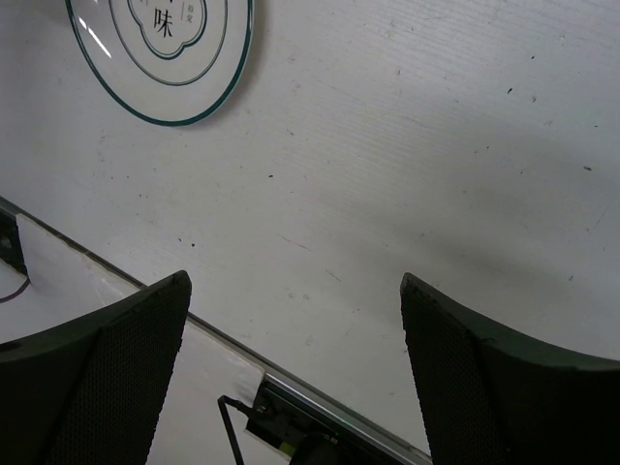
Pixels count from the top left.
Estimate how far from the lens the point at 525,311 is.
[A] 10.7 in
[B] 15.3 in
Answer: A
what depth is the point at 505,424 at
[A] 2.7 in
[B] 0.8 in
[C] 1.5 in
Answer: A
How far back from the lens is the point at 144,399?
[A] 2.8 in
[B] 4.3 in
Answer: B
